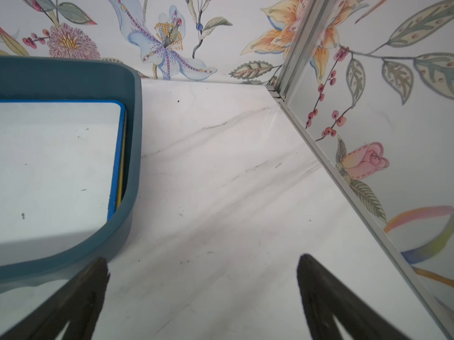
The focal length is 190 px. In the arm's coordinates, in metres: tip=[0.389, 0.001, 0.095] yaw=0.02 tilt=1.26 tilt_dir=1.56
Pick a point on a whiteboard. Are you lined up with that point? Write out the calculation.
Whiteboard: pixel (22, 165)
Spot straight below the gripper: (188, 311)
Gap right in the image ≈ -0.185 m
Gap up in the image ≈ 0.108 m
Image right, in the arm's axes = (cos(yaw), sin(yaw)) = (cos(0.02), sin(0.02)) = (1.000, 0.020)
Image up, in the arm's axes = (-sin(yaw), cos(yaw)) = (-0.020, 1.000)
Move = gap right * image right + gap up * image up = -0.185 * (1.000, 0.020) + 0.108 * (-0.020, 1.000) = (-0.187, 0.104) m
Target = tip + move = (0.389, 0.001) + (-0.187, 0.104) = (0.202, 0.105) m
Distance to move = sqrt((-0.187)^2 + 0.104^2) = 0.214 m
Lined up (within 0.02 m)? 0.214 >= 0.02, so no
